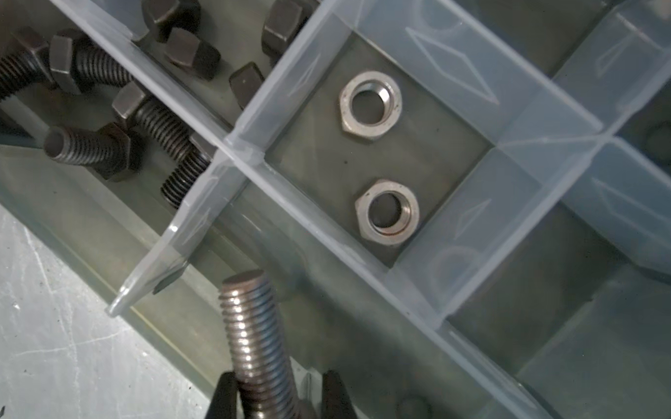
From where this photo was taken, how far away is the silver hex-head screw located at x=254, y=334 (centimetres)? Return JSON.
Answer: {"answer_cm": 8.3}
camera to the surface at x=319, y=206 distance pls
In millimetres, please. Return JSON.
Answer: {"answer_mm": 146}
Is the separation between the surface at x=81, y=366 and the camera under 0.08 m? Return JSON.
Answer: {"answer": false}
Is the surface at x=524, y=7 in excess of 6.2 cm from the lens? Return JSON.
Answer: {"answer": true}
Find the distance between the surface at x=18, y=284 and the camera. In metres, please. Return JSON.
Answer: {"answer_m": 0.147}
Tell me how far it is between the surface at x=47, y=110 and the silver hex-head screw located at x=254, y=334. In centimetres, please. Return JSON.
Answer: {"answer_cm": 15.0}
